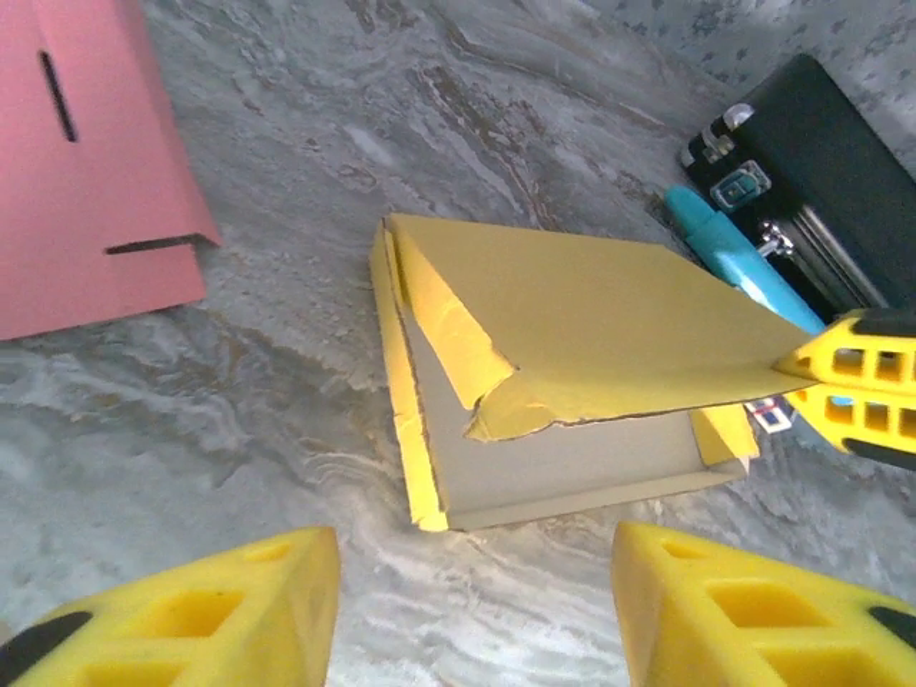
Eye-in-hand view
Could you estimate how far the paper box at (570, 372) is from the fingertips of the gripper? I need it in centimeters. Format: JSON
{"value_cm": 9}

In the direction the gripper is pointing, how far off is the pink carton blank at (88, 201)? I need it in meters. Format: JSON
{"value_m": 0.14}

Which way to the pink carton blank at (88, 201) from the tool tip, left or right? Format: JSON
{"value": "left"}

